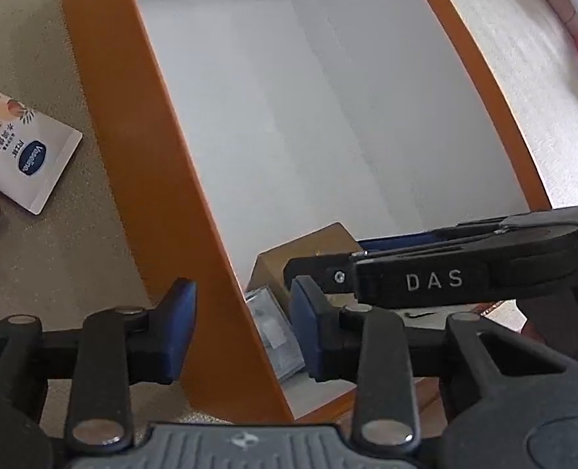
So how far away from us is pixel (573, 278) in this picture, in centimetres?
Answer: 15.3 cm.
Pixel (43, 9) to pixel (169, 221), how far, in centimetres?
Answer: 19.4 cm.
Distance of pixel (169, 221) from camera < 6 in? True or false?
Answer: False.
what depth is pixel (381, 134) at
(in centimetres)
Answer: 35.2 cm.
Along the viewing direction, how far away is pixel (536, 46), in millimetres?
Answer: 578 mm.
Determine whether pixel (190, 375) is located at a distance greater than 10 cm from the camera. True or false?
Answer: True.
